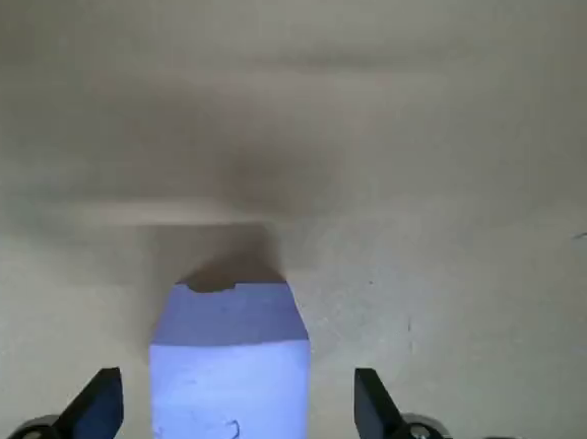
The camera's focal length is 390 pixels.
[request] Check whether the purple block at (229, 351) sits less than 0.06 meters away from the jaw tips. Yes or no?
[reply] Yes
